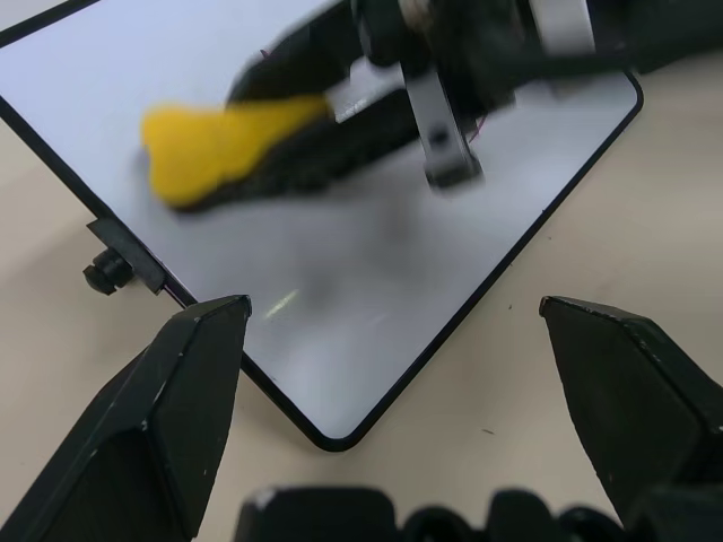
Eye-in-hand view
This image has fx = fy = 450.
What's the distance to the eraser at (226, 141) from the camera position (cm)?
15.7 centimeters
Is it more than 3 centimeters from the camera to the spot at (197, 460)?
Yes
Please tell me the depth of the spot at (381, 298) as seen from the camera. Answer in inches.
7.5 inches
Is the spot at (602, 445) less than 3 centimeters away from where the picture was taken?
No
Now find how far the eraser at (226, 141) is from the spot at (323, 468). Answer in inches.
5.2 inches
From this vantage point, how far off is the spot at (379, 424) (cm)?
19.0 centimeters
